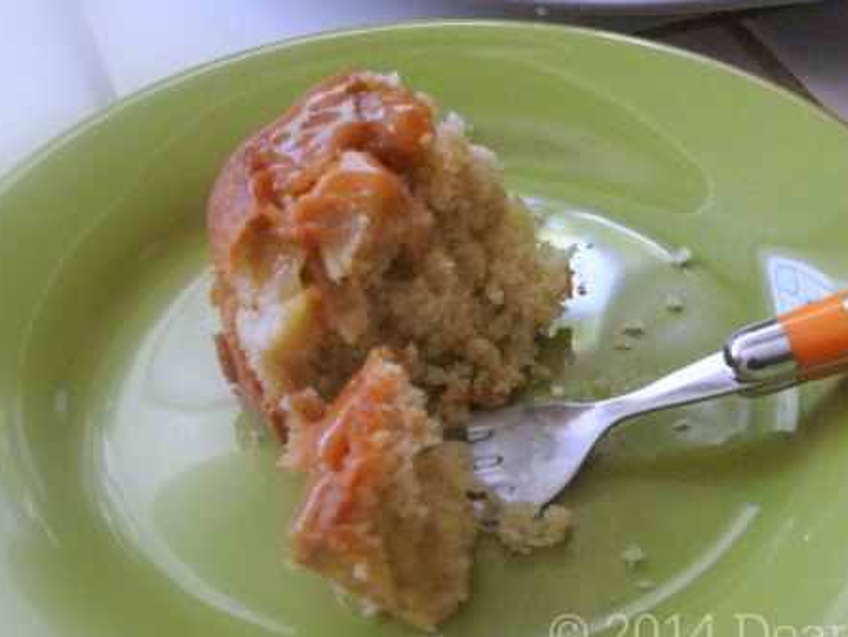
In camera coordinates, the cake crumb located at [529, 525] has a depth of 42 cm.
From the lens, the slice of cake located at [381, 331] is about 45 cm away.
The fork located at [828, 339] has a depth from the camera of 42 cm.
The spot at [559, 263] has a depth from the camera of 47 cm.
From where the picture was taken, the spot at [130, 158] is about 48 cm away.
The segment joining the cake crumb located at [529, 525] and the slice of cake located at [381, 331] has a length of 6 cm.
